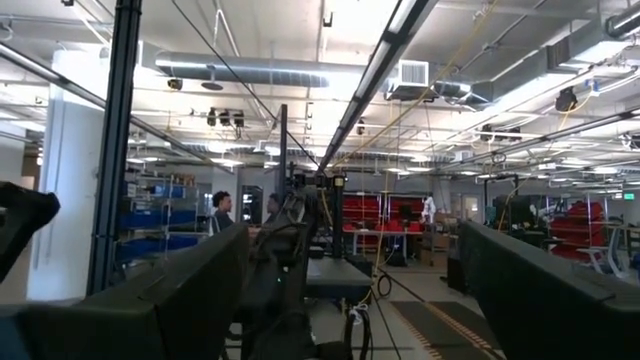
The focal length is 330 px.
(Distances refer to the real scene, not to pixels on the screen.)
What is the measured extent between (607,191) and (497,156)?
1652 mm

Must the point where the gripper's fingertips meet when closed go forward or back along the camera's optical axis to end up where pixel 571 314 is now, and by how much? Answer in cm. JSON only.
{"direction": "back", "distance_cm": 4.7}

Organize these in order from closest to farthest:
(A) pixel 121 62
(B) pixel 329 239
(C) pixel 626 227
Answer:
(A) pixel 121 62
(B) pixel 329 239
(C) pixel 626 227

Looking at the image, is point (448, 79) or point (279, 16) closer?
point (279, 16)

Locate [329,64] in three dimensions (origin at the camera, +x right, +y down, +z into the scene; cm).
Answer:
(4.8, -114.0, 311.8)

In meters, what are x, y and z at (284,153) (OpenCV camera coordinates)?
(-0.122, -0.086, 0.982)

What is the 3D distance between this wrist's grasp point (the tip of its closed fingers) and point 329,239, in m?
1.483

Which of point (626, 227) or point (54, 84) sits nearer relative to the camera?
point (54, 84)

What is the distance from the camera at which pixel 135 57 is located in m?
0.664

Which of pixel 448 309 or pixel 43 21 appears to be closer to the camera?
pixel 43 21

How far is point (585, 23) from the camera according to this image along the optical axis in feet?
9.182

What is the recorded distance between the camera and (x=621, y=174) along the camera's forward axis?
4876mm

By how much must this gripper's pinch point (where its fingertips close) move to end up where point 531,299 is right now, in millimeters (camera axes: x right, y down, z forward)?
(37, 8, -36)

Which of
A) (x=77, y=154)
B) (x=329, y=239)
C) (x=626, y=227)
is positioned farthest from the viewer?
(x=626, y=227)

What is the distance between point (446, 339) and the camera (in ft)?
9.837

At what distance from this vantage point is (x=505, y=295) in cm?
8.1

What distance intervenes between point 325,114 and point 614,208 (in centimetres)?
456.1

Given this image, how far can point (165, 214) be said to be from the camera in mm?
4507

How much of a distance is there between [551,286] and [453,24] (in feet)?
11.038

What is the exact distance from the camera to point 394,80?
3351 mm

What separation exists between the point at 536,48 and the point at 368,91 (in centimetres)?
186.0

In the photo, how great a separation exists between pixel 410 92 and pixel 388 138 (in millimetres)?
1585

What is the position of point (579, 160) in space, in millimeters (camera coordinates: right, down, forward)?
(3954, -332, 4933)

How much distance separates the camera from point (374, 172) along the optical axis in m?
5.017

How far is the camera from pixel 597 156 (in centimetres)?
490.1

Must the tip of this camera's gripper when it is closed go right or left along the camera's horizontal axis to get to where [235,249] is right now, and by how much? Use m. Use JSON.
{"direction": "left", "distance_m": 0.036}

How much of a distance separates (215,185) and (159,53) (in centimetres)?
213.0
